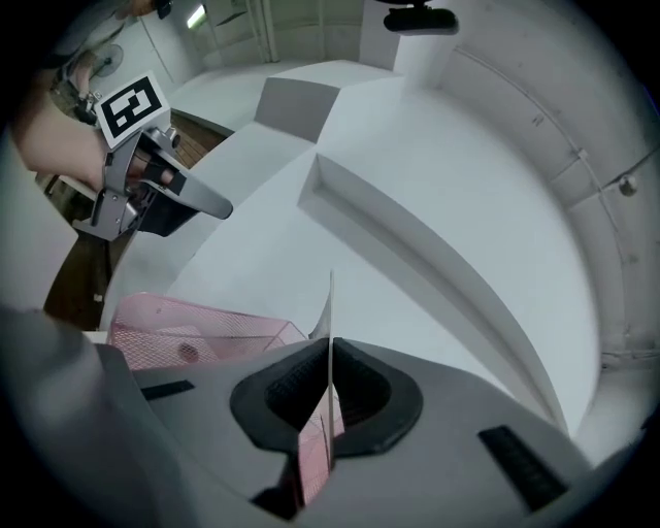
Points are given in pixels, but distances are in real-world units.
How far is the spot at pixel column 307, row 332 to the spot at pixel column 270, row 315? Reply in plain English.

Close to 0.141 metres.

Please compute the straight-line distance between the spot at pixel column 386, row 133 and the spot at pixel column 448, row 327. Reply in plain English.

approx 0.814 metres

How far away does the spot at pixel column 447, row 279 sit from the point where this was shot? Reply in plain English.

The camera is 0.527 metres from the spot at pixel column 447, row 279.

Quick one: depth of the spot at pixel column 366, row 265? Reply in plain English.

About 0.547 metres from the camera.

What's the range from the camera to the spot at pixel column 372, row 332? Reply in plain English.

Somewhere near 0.490 metres.

